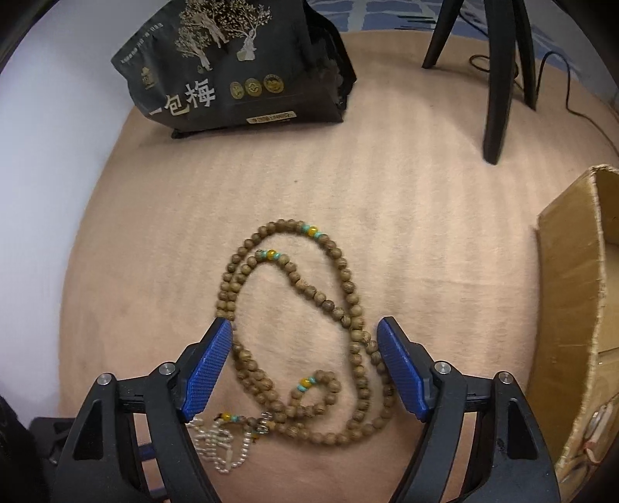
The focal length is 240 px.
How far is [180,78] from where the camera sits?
0.153 m

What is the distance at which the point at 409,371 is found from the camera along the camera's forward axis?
7.3cm

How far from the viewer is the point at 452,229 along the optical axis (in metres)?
0.116

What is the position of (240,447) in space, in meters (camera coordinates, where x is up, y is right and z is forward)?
(-0.125, -0.042, 0.115)

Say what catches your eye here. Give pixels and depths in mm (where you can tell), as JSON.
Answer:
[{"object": "wooden bead necklace", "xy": [294, 329]}, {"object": "tan blanket", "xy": [387, 194], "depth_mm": 135}]

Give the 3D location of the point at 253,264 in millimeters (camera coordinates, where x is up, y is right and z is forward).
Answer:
(-4, -32, 148)

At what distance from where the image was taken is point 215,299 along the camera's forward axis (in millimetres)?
153

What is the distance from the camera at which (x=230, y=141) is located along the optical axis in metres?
0.200

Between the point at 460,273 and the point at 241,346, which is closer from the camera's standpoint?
the point at 460,273

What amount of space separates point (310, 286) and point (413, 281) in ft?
0.186

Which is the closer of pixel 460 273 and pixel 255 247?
pixel 460 273

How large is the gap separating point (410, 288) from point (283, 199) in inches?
3.86

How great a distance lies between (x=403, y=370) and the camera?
78 millimetres

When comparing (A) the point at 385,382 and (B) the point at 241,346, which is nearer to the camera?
(A) the point at 385,382

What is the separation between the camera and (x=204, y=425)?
0.418ft

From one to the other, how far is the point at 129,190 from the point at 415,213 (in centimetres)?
33.4

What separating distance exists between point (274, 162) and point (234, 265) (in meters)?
0.083

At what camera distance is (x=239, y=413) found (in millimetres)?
123
